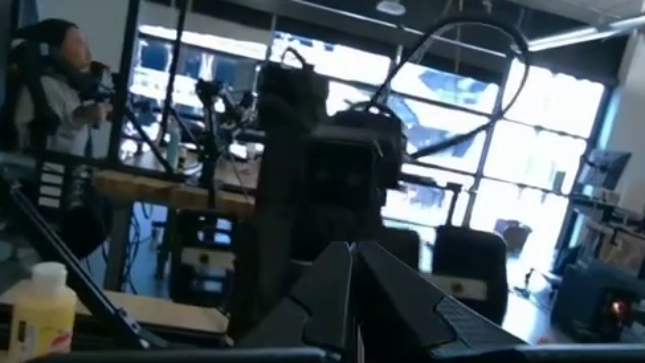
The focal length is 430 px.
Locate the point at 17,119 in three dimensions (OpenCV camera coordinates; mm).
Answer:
(-1162, -235, 1627)

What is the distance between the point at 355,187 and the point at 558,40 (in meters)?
4.951

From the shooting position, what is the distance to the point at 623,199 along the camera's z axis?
3.738 m

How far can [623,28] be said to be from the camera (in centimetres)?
381.6

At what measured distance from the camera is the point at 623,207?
357.3 cm

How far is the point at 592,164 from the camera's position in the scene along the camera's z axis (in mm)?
3881

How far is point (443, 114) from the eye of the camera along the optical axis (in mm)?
4654

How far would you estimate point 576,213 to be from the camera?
4165 millimetres

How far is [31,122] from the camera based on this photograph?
1633 millimetres

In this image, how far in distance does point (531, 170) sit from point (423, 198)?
1.191 m

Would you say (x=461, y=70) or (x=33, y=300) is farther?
(x=461, y=70)

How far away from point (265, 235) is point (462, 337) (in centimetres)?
16.7

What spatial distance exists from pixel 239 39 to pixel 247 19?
21.1 cm

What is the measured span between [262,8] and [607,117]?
3.672 meters

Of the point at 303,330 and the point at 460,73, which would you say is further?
the point at 460,73

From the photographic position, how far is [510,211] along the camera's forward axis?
470.6 centimetres

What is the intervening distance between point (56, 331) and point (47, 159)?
142.4 centimetres

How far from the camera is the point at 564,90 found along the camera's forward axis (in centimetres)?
454.1

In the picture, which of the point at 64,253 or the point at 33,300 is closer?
the point at 33,300

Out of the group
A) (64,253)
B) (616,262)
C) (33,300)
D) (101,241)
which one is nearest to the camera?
(33,300)

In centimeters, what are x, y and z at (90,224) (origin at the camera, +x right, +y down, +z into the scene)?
(-88.8, 16.5, 163.7)

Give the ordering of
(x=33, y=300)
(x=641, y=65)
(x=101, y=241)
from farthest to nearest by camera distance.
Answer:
(x=641, y=65)
(x=101, y=241)
(x=33, y=300)

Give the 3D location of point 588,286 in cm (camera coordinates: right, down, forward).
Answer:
(194.5, 76.9, 311.0)
